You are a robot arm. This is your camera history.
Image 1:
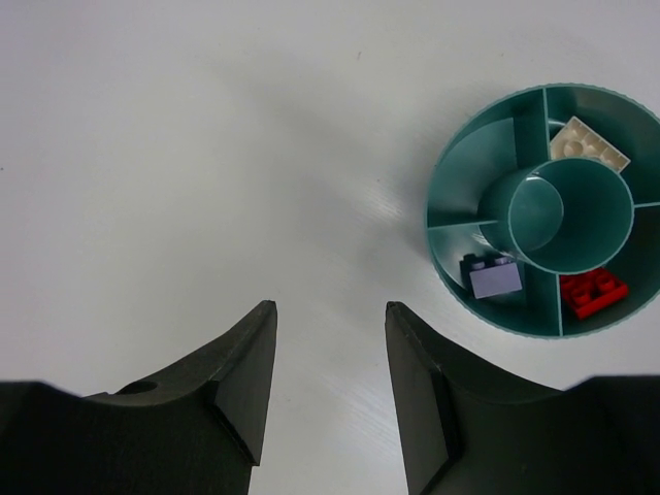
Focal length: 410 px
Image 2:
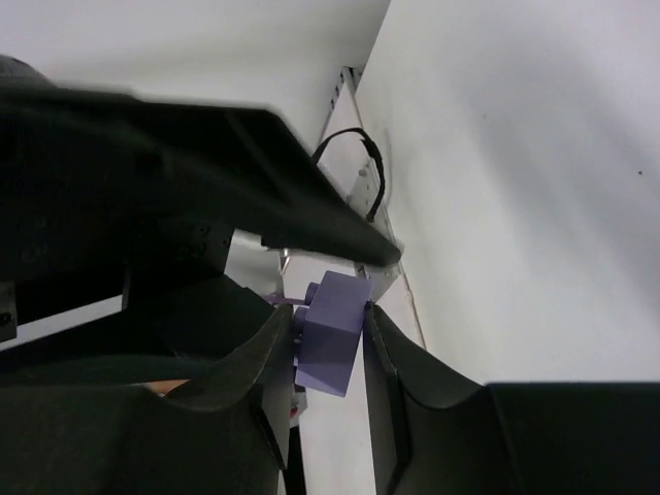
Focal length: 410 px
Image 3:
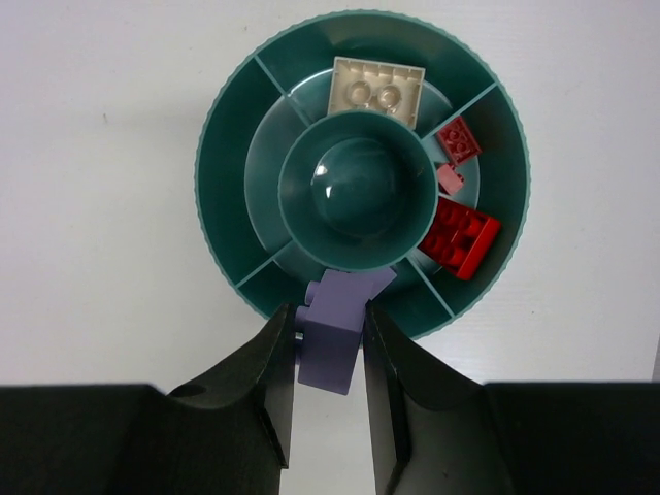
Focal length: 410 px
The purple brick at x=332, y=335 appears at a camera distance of thirteen centimetres.
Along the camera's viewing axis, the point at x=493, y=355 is twenty-nine centimetres out.
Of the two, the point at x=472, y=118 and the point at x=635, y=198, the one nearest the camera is the point at x=472, y=118.
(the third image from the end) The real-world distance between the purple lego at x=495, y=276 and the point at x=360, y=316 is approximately thirteen centimetres.
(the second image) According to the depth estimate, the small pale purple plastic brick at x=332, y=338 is thirteen centimetres from the camera.
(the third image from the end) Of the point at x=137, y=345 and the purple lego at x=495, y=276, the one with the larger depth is the point at x=137, y=345.
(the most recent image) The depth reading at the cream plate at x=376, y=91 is twenty-two centimetres.
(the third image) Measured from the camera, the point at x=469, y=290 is nineteen centimetres away.
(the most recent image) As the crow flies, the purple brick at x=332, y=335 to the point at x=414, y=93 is fourteen centimetres.
